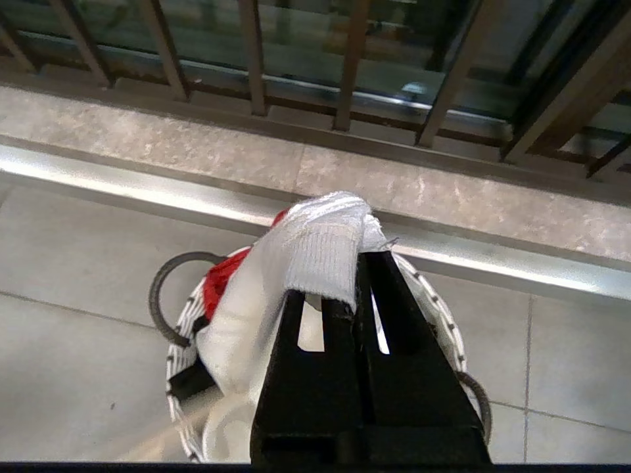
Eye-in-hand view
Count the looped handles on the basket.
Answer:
The basket has two looped handles.
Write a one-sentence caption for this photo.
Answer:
A black gripper holds a white ribbed cloth item above a round basket on a tiled floor beside a railing.
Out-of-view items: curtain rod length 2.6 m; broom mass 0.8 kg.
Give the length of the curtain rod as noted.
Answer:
The curtain rod is noted as 2.6 m long.
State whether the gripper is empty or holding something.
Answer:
Holding something
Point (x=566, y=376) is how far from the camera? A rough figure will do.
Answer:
0.86 meters.
